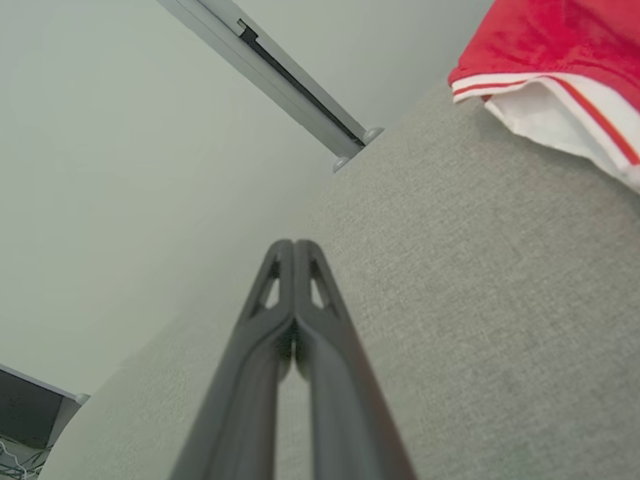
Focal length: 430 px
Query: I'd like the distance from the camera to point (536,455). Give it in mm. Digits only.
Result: 152
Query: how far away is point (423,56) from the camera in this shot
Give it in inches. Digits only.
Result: 24.5
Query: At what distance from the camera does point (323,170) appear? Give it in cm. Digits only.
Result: 72.9
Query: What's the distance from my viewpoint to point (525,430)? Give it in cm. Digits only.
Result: 15.8
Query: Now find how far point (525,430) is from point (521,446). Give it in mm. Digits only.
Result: 6
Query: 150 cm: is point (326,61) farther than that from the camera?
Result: no
